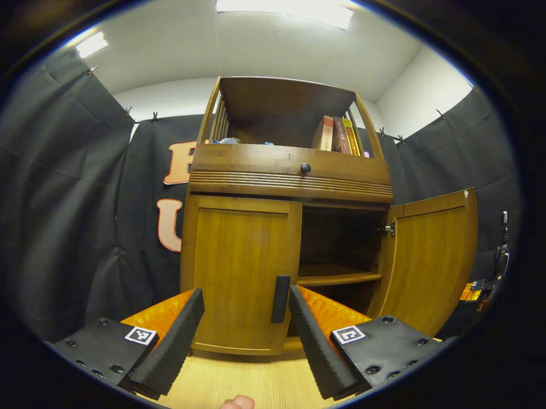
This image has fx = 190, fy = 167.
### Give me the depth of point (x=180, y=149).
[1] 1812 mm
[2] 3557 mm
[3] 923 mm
[3] 923 mm

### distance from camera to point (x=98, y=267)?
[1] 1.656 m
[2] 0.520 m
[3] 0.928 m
[2] 0.520 m

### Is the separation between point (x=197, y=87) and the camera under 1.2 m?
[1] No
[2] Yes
[1] No

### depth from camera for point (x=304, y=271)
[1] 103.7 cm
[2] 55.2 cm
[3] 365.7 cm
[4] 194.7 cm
[2] 55.2 cm

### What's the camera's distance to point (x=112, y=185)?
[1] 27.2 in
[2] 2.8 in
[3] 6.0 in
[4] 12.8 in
[1] 27.2 in

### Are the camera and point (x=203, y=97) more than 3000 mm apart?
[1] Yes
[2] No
[2] No

